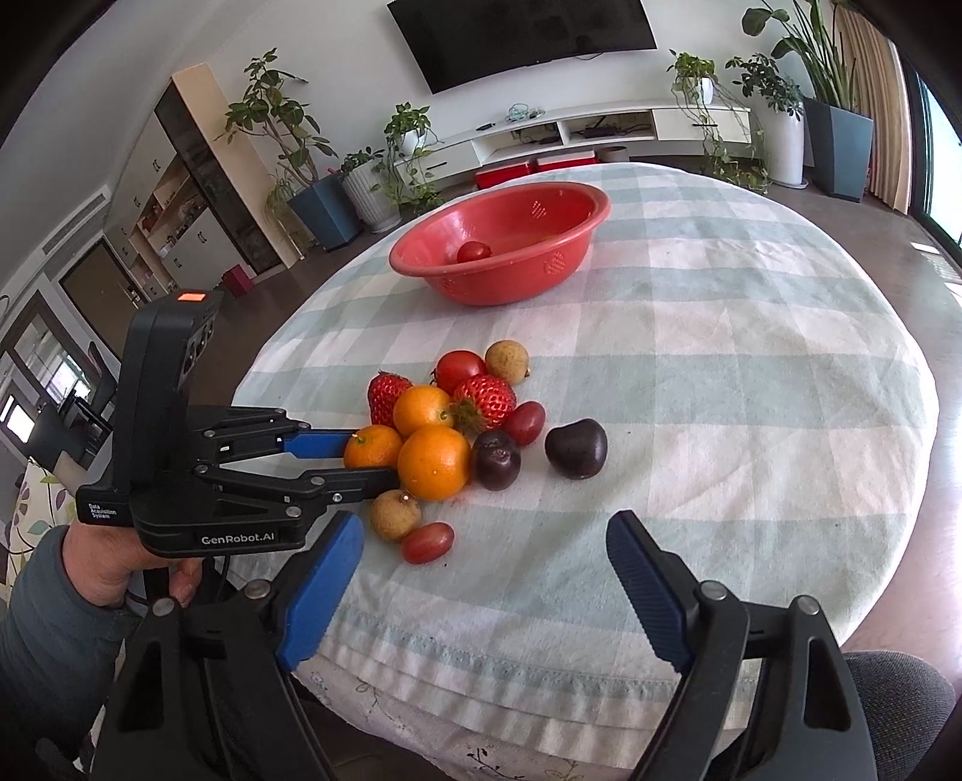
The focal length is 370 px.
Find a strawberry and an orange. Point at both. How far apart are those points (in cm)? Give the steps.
Strawberry: pixel (482, 399), depth ≈ 19.4 cm
Orange: pixel (436, 454), depth ≈ 17.7 cm
Offset across the image ≈ 3.5 cm
Depth offset = 19.4 - 17.7 = 1.7 cm
Straight-line distance = sqrt(offset across the image^2 + depth offset^2) = sqrt(3.5^2 + 1.7^2) = 3.9 cm
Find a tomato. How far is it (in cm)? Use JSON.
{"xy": [432, 540], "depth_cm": 16.7}
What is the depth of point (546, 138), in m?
1.688
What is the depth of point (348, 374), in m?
0.306
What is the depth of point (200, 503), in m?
0.120
